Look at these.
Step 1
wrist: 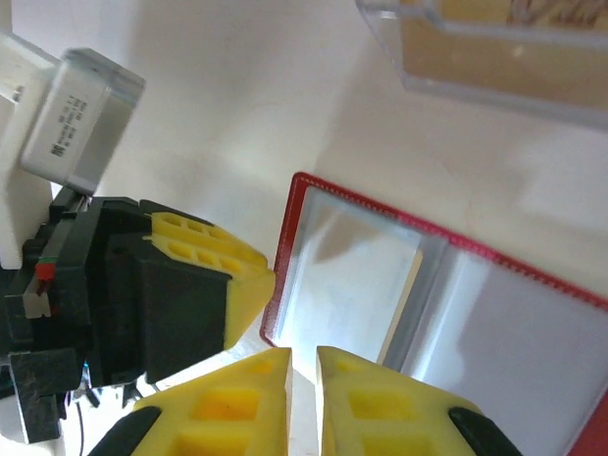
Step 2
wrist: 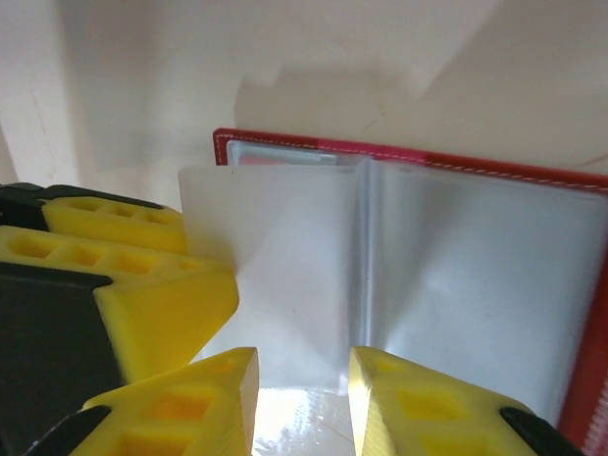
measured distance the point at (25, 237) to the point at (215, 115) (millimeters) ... 103
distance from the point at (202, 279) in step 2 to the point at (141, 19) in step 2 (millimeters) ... 165
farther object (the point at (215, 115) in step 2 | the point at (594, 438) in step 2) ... point at (215, 115) in step 2
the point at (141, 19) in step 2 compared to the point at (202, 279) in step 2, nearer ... point at (202, 279) in step 2
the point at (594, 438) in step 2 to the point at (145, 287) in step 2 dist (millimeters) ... 119
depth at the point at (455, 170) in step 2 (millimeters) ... 108
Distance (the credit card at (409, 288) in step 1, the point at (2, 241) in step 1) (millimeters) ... 149
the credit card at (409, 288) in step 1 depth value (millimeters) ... 154
